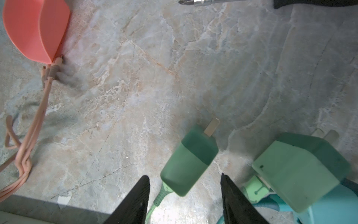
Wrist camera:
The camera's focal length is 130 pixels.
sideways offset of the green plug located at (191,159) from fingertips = 0.006m to the right
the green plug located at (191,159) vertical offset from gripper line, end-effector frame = 0.016m up
